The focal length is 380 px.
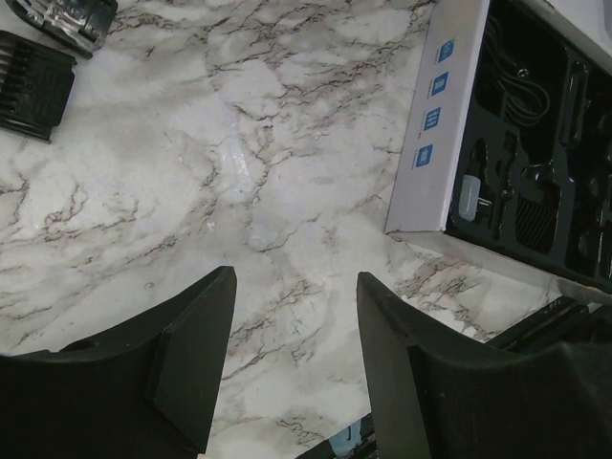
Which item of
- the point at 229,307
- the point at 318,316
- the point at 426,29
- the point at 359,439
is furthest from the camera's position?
the point at 426,29

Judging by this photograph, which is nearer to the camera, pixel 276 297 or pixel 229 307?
pixel 229 307

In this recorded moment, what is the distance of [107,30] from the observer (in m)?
0.217

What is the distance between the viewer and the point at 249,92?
254mm

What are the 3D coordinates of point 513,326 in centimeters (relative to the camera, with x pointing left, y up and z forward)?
(-19.8, -9.0, 36.0)

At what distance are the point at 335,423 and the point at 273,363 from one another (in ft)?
0.229

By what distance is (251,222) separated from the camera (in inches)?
9.95

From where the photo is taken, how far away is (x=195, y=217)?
238 millimetres

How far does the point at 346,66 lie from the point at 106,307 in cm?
23.6

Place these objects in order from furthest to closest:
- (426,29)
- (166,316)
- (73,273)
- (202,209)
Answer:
1. (426,29)
2. (202,209)
3. (73,273)
4. (166,316)

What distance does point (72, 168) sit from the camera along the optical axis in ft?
0.688

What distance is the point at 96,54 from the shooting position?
216mm

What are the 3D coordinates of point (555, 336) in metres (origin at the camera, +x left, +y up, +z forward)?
(-0.254, -0.105, 0.382)

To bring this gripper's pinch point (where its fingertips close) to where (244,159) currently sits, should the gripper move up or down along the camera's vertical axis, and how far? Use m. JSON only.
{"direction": "up", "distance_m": 0.069}

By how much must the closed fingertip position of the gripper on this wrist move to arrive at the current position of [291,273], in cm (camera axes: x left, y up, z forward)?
(0.6, -0.9, 11.5)

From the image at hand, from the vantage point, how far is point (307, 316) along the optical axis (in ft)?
0.882

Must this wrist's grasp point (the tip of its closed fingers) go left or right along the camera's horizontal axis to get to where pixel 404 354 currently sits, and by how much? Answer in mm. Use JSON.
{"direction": "right", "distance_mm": 26}

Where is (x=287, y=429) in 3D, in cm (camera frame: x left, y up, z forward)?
(1.5, -13.7, 26.1)

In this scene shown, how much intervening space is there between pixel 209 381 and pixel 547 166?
0.317 m

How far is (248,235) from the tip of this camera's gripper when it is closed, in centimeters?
10.9

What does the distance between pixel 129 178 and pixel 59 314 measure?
0.280 ft

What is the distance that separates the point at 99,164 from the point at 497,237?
0.883 feet

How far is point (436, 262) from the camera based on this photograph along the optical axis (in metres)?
0.321

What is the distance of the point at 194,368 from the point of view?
0.102 meters

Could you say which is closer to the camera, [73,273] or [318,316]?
[73,273]

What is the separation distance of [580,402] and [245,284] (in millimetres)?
229

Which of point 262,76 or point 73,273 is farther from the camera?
point 262,76
